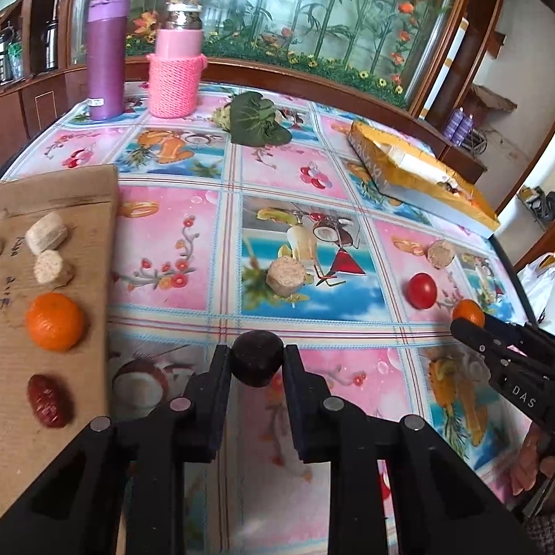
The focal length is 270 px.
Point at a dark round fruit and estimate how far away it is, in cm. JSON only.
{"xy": [257, 351], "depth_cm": 11.3}
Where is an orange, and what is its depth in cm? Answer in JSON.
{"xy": [54, 318], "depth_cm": 11.4}
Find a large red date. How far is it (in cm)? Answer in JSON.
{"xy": [51, 404], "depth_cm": 9.6}
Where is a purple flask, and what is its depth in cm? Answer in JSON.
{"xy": [104, 94], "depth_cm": 28.5}
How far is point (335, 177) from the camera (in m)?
0.32
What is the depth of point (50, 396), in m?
0.10
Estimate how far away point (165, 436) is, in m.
0.06
